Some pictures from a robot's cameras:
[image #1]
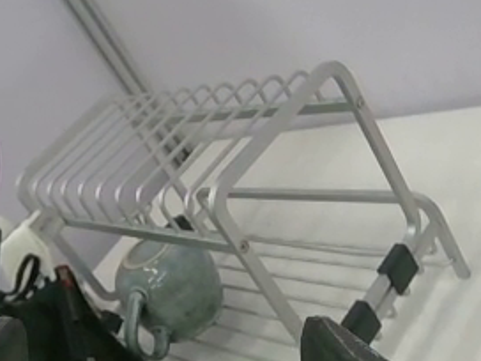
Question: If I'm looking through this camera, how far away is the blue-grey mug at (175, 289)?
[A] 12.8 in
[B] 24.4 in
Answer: B

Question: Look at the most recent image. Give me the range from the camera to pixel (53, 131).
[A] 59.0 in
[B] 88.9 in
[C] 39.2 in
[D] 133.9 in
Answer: C

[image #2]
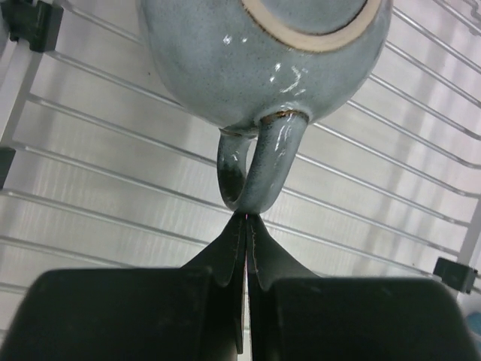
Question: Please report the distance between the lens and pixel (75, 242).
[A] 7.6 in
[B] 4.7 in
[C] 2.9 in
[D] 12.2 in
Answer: A

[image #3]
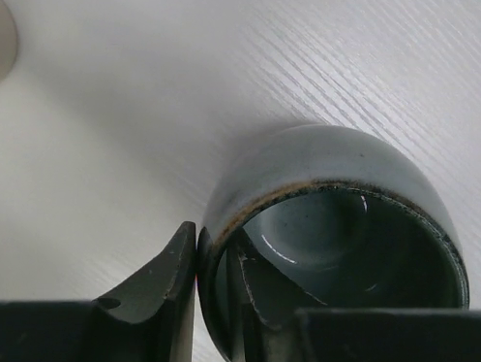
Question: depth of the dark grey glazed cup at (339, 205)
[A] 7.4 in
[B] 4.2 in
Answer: A

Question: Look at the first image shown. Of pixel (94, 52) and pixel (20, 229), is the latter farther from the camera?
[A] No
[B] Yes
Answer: A

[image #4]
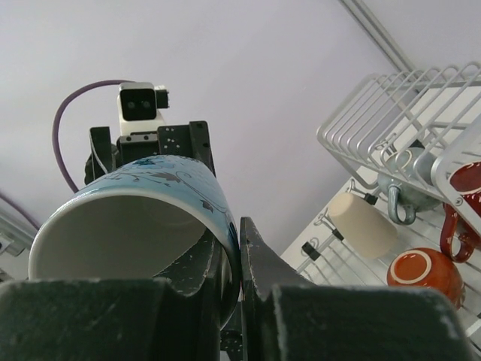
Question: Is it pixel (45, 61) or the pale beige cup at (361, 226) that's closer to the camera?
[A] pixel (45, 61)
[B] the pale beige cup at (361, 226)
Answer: B

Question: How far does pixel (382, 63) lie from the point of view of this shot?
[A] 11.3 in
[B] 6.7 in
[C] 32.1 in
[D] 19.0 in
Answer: C

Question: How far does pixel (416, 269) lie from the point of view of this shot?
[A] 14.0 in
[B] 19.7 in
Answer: A

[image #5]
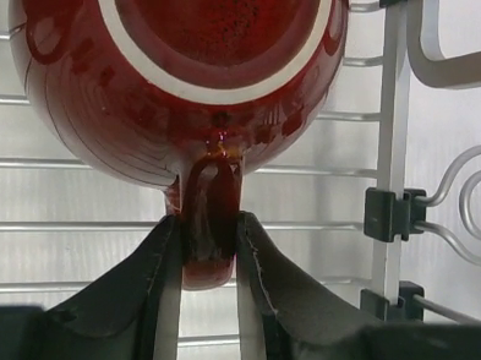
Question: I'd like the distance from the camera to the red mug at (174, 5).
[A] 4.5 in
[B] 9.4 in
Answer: A

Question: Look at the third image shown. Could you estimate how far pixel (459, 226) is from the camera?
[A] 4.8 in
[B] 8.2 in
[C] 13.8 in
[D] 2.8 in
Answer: B

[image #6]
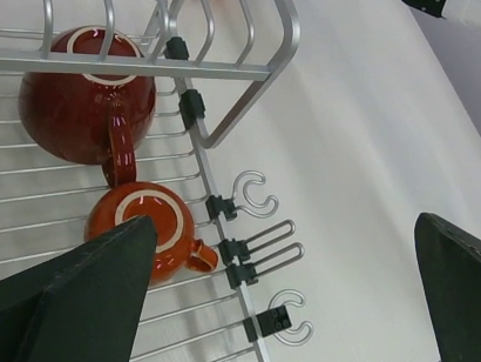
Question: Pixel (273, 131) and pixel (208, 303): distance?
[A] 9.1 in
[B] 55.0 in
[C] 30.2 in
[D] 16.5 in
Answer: A

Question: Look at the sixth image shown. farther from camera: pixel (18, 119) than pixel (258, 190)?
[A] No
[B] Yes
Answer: A

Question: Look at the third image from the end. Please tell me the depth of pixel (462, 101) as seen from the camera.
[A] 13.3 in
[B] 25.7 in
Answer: B

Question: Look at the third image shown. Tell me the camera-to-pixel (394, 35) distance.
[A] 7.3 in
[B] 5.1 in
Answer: A

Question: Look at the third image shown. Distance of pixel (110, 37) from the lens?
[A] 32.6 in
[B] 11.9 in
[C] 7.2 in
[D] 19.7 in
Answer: C

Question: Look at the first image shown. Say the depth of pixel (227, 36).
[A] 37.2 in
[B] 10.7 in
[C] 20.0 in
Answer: A

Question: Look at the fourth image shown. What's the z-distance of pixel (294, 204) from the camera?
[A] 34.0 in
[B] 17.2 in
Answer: A

